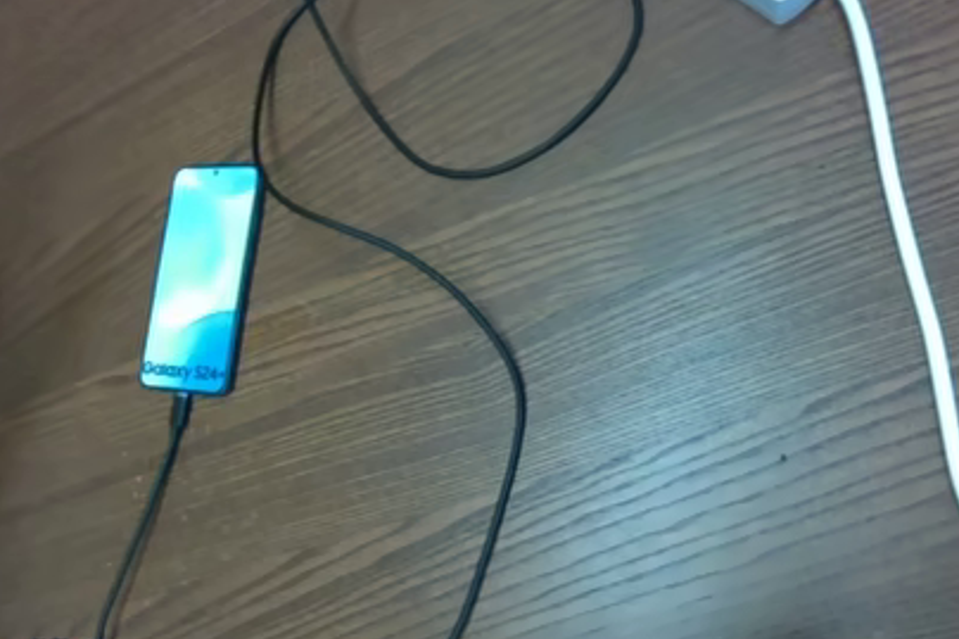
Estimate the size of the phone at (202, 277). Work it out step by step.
True span ≈ 15.8 cm
Edge pixels: (184, 391), (222, 164)
Span in the image = √((222 − 184)² + (391 − 164)²) = 230 px
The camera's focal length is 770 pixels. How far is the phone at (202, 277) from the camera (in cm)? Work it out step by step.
Depth = focal length × true span / span in the image = 770 × 15.8 / 230 = 52.9 cm
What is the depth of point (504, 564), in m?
0.43
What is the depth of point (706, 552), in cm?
39.9
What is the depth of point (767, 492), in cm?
39.2
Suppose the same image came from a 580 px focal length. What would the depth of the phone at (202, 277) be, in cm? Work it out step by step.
Depth = focal length × true span / span in the image = 580 × 15.8 / 230 = 39.8 cm
